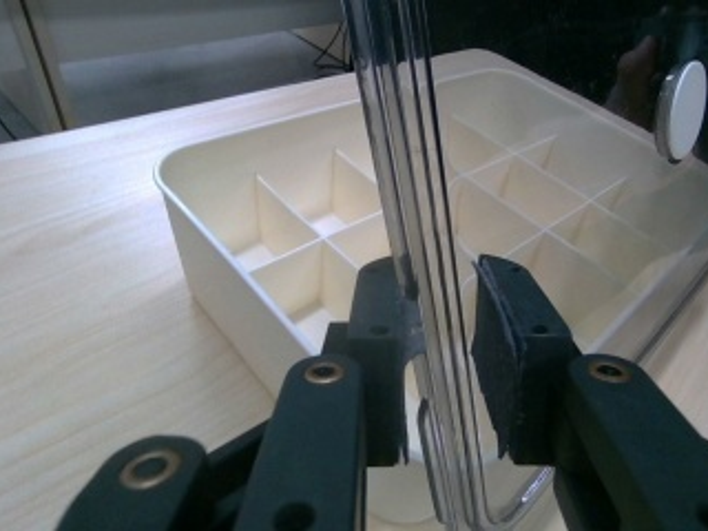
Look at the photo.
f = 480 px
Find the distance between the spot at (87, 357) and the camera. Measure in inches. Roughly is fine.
It's 9 inches away.
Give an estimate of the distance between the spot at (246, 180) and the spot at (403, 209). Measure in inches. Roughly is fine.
That's roughly 8 inches.
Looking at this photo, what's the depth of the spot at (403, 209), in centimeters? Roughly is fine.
Roughly 8 centimeters.
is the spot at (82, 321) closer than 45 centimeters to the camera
yes
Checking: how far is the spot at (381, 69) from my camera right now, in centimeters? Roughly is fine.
Looks like 7 centimeters.
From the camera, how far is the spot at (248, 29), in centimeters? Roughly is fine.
Looks like 161 centimeters.
